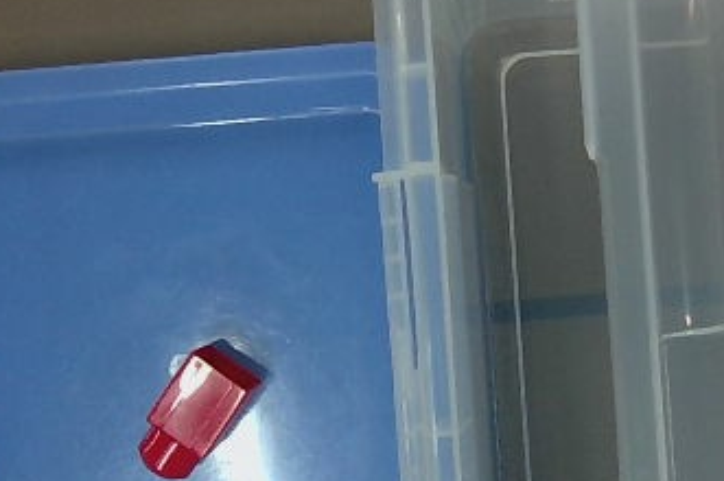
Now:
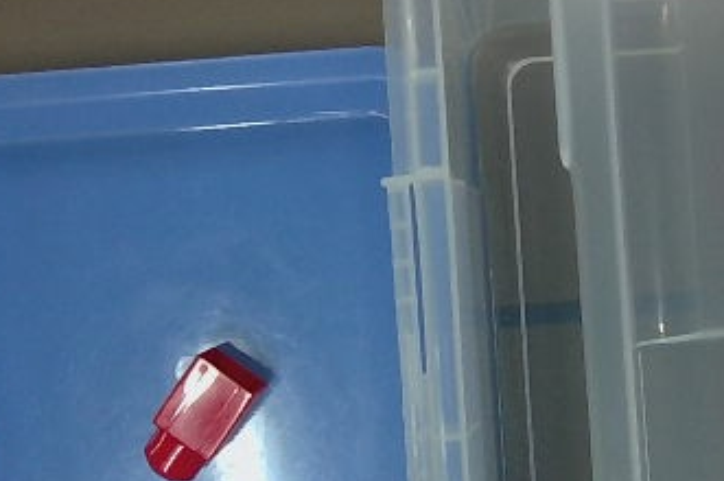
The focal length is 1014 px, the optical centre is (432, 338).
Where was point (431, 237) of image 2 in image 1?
[423, 232]
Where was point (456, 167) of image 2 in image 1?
[448, 162]
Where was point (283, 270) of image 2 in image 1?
[277, 266]
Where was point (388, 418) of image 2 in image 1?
[383, 415]
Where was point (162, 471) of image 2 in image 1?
[157, 468]
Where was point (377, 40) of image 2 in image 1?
[367, 35]
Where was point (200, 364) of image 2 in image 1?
[194, 361]
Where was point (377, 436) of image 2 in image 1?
[372, 432]
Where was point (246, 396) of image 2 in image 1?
[240, 393]
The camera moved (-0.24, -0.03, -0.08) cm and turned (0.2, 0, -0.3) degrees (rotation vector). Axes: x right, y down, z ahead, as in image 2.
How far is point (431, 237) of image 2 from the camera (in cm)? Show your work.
Match in image 1: (423, 232)
Lens distortion: small
Without the rotation = (423, 232) rotated by (-0.2, 0, 0.3) degrees = (424, 236)
Disparity in x = 424 - 431 = -7 px, too small to triangulate
Depth by eye: about 29.9 cm
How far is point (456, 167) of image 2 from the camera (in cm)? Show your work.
Match in image 1: (448, 162)
Lens distortion: small
Without the rotation = (448, 162) rotated by (-0.2, 0, 0.3) degrees = (449, 166)
Disparity in x = 449 - 456 = -7 px, too small to triangulate
Depth by eye: about 31.0 cm
